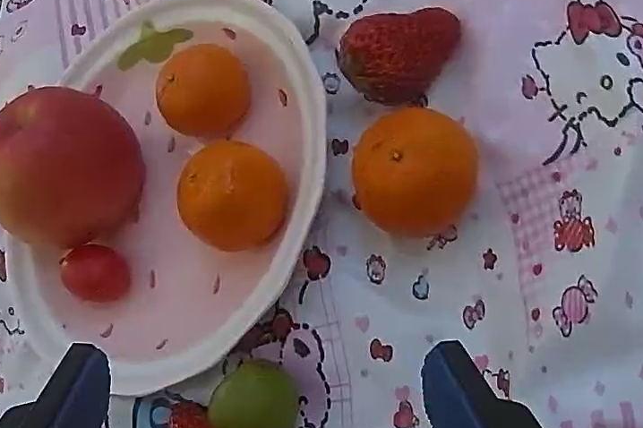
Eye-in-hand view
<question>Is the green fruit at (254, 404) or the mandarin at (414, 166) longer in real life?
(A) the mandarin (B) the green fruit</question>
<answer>(A) the mandarin</answer>
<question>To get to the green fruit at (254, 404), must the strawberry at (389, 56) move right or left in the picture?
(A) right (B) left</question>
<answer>(B) left</answer>
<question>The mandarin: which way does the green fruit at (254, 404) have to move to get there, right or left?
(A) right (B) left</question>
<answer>(A) right</answer>
